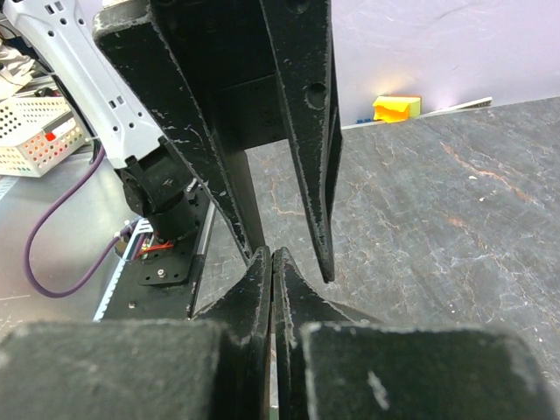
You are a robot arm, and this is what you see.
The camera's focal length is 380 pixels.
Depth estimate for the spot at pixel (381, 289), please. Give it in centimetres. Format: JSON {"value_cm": 42.9}
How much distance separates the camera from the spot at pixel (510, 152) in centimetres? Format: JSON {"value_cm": 56.2}
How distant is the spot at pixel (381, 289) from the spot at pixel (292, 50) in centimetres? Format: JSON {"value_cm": 35.5}
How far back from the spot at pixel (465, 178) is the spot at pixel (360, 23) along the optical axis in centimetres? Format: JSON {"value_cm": 11.2}
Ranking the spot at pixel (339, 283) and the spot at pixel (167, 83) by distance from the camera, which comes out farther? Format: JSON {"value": "spot at pixel (339, 283)"}
